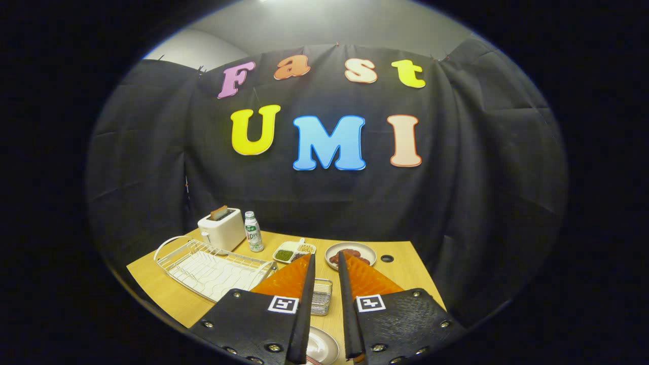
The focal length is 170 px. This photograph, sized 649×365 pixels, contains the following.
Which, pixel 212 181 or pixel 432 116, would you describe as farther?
pixel 212 181

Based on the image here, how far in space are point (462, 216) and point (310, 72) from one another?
46.75 inches

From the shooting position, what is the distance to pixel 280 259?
1.847 ft

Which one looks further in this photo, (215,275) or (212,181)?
(212,181)

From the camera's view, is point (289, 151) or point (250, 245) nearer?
point (250, 245)

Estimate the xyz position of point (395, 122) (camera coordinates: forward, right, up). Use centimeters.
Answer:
(71.6, 32.5, 37.8)

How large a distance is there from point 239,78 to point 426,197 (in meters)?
1.376

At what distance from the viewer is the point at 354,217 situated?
0.825 meters

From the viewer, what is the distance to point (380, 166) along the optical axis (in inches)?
30.24

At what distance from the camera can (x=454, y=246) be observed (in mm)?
638

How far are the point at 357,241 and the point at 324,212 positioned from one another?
257 millimetres

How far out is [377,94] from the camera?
27.56 inches

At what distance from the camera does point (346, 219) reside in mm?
831

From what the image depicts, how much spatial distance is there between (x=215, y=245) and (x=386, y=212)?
2.630 ft

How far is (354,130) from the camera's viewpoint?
0.746 metres

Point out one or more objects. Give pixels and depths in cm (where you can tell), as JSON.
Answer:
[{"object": "wooden table", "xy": [163, 294]}, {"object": "plate", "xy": [324, 347]}, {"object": "small bottle", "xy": [253, 231], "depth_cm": 58.2}, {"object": "dish rack", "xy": [213, 266], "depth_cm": 43.8}, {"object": "divided tray", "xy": [292, 250], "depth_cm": 63.4}, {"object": "round dish", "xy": [360, 247], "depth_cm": 66.2}]

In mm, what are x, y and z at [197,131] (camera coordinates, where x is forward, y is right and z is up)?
(774, -869, 441)

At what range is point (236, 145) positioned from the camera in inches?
31.03
